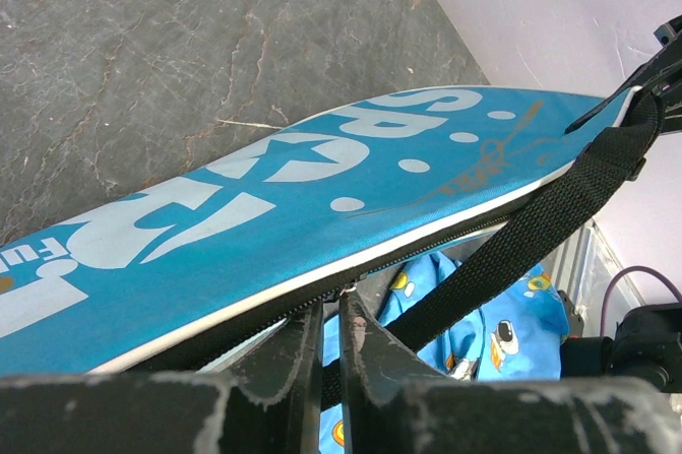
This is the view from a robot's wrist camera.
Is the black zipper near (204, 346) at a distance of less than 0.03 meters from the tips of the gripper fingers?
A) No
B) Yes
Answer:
A
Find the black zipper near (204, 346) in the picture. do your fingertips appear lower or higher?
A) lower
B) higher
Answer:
B
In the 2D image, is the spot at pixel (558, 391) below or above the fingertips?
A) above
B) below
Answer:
B
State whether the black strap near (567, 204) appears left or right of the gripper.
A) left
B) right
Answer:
B
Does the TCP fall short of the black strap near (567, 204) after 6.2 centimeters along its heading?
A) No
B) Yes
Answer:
A
